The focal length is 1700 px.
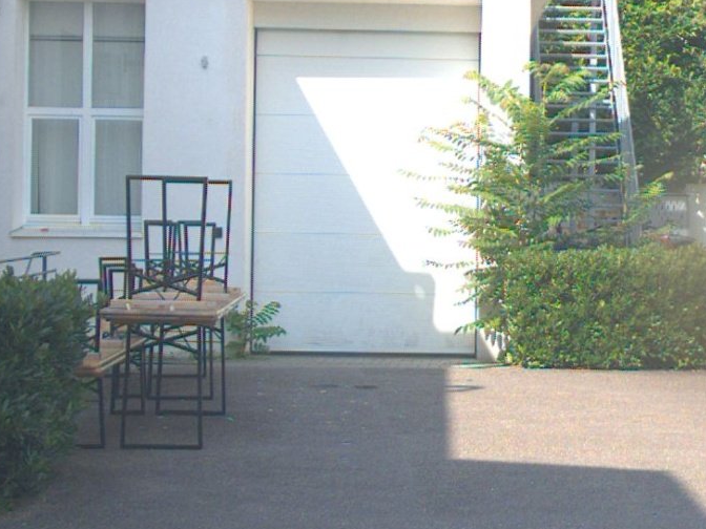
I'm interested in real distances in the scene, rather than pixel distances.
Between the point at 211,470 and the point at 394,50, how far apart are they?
31.4 ft

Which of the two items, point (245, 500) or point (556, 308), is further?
point (556, 308)

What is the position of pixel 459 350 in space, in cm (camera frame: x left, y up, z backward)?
(-116, -89, -1848)

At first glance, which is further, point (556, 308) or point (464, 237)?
point (464, 237)

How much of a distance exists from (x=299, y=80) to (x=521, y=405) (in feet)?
21.9

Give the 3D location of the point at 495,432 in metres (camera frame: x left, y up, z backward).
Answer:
(-0.94, -1.06, -11.19)

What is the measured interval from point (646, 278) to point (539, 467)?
250 inches

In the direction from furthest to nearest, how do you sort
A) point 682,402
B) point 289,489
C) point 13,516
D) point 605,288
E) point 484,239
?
point 484,239 > point 605,288 > point 682,402 > point 289,489 > point 13,516

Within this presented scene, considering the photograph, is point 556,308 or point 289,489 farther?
point 556,308

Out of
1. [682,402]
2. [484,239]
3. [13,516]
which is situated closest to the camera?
[13,516]

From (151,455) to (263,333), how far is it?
8.00 meters

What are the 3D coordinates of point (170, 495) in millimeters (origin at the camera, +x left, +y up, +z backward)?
(896, -1093, -8581)

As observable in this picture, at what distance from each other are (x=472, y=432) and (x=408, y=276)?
24.4 ft

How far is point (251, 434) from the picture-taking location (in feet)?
35.9

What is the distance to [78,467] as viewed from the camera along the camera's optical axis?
9.53 meters

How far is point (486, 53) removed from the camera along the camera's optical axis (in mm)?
17649

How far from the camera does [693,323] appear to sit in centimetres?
1575

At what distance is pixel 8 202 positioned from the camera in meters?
18.0

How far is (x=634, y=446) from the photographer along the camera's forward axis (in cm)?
1050

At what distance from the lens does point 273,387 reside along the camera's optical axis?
13757 millimetres

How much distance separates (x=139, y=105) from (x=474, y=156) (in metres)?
3.66

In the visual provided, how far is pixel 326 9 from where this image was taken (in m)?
18.3

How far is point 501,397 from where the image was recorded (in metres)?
13.3
